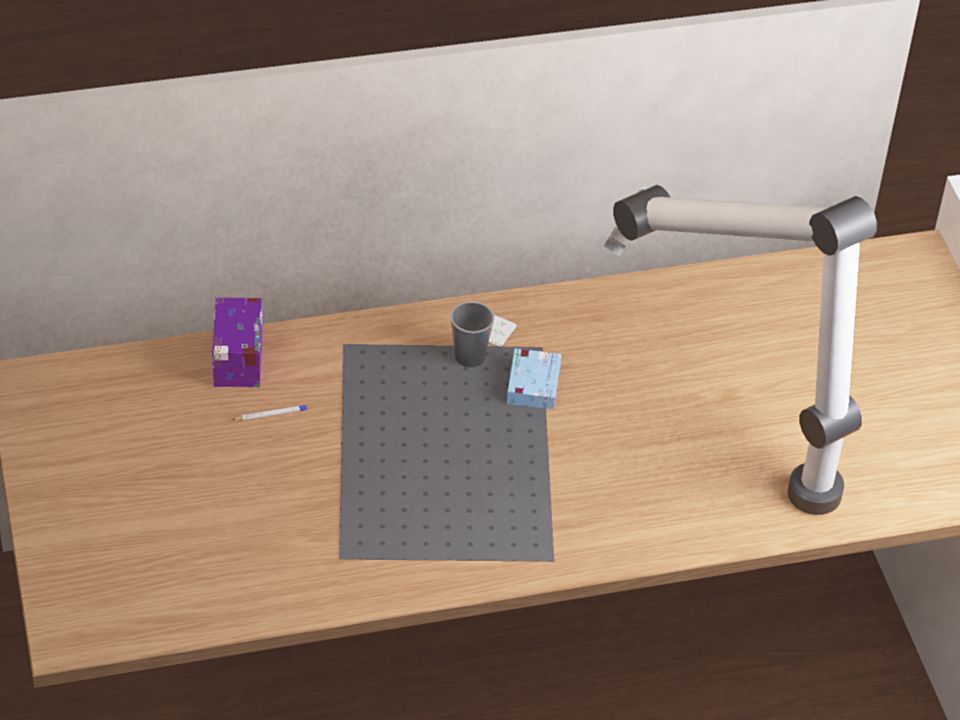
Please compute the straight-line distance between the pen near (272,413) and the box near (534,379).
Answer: 1.3 feet
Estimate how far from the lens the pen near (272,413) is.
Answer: 12.4 feet
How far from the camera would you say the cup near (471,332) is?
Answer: 12.5 feet
